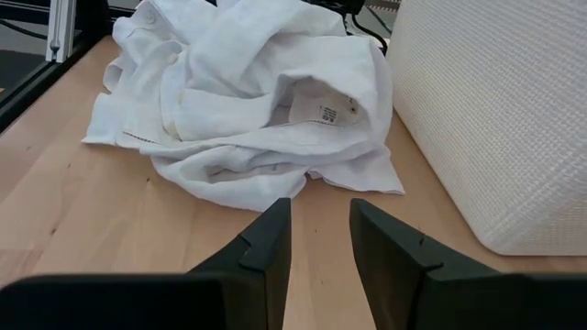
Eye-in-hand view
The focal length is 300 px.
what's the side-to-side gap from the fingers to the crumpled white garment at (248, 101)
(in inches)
Roughly 2.2 in to the left for the crumpled white garment at (248, 101).
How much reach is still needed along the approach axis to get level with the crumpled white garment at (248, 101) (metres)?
0.205 m from the fingertips.
